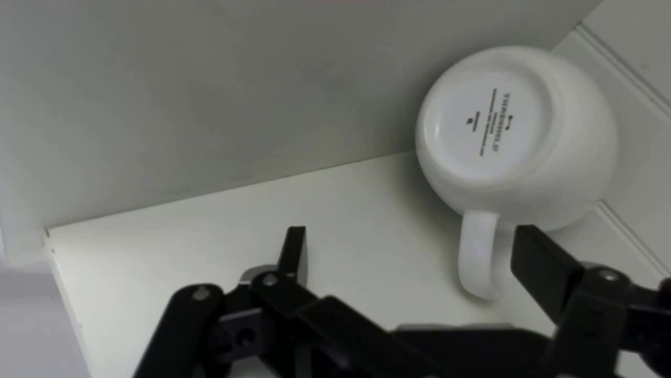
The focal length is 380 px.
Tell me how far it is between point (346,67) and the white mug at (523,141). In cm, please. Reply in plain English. About 8.6 cm, straight-line.
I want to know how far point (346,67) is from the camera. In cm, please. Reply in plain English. The depth is 14.6 cm.
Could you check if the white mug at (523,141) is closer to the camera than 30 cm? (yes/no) yes
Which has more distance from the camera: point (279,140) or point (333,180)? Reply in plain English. The more distant is point (333,180).
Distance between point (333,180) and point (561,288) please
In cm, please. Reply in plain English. Estimated: 11.7 cm.
